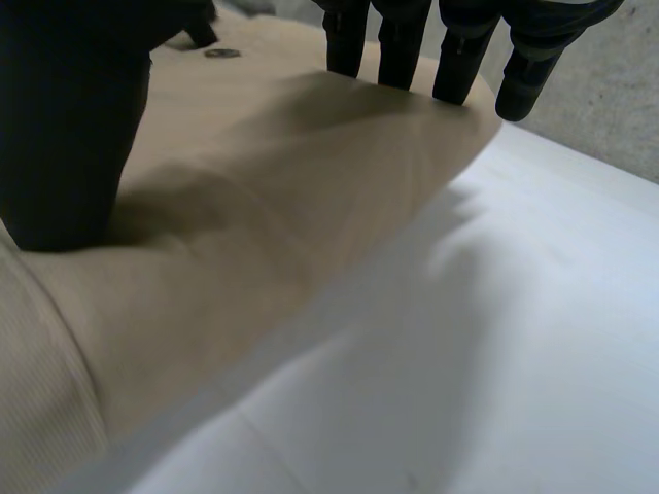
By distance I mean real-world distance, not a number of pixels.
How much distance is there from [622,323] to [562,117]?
412 mm

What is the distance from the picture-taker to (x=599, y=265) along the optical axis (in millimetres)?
230

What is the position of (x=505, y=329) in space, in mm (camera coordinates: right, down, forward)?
(71, 34, 159)

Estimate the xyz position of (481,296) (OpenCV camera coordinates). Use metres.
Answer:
(0.067, 0.023, 0.174)

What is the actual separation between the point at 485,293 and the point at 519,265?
4.2 centimetres

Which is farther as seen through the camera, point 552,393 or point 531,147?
point 531,147

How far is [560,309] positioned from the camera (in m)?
0.18

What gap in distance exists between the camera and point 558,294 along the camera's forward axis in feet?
0.63

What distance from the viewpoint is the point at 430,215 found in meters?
0.23

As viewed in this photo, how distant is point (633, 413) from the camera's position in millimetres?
138

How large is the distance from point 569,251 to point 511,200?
0.06 meters

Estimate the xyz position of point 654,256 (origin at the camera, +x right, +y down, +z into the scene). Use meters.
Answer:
(0.213, 0.008, 0.260)

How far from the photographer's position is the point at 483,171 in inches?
12.69

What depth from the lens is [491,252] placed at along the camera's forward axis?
210 mm

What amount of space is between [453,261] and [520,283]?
1.30 inches

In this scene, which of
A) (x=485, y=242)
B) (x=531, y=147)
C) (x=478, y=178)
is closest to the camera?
(x=485, y=242)

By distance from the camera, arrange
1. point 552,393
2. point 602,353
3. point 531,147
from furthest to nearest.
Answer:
point 531,147
point 602,353
point 552,393

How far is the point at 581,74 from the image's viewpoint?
0.48 metres

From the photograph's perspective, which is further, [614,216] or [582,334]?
[614,216]

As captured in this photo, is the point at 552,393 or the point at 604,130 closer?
the point at 552,393

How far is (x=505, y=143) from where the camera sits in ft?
1.40

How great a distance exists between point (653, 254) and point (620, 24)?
33.1cm
